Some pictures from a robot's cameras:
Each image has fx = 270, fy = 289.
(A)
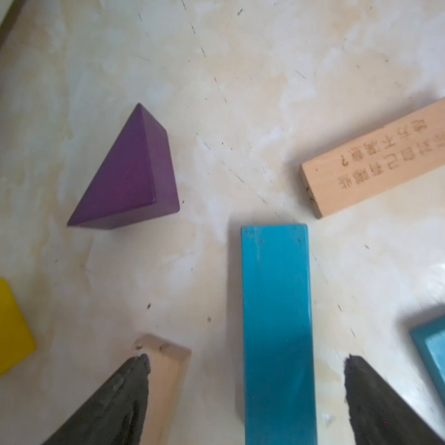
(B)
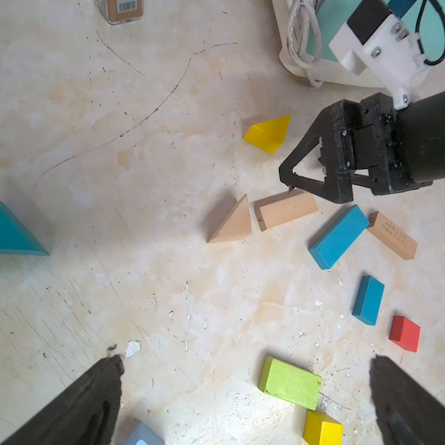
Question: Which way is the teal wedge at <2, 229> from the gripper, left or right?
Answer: left

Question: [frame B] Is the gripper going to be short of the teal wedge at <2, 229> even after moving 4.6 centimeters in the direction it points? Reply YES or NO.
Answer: YES

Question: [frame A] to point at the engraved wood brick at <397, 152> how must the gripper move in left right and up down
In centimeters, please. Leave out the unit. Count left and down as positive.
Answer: -6.5, -6.3

